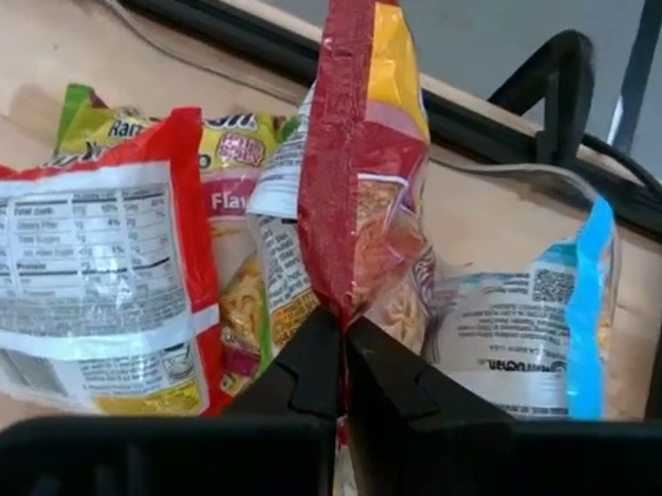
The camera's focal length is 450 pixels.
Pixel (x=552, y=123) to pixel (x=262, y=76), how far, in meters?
It's about 0.177 meters.
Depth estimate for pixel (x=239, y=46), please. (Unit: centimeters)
Looks like 27.2 centimeters.
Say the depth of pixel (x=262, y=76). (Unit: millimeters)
I'd estimate 280 millimeters.
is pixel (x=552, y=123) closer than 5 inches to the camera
No.
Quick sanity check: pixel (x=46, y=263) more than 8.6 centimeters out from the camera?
Yes.
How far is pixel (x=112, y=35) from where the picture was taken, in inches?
Pixel (x=112, y=35) sits about 10.5 inches away.
